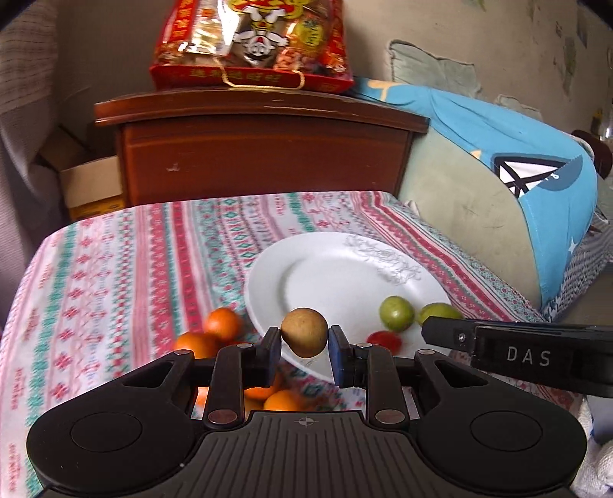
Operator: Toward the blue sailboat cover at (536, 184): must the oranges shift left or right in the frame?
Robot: right
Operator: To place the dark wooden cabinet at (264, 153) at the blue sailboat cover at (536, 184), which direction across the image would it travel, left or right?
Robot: right
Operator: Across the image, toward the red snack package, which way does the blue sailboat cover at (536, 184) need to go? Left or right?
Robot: left
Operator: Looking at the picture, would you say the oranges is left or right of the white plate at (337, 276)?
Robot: left
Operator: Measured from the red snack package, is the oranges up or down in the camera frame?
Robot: down
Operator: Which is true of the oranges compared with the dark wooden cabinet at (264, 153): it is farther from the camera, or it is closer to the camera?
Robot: closer
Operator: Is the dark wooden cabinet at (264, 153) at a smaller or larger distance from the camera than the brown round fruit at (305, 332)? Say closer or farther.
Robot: farther
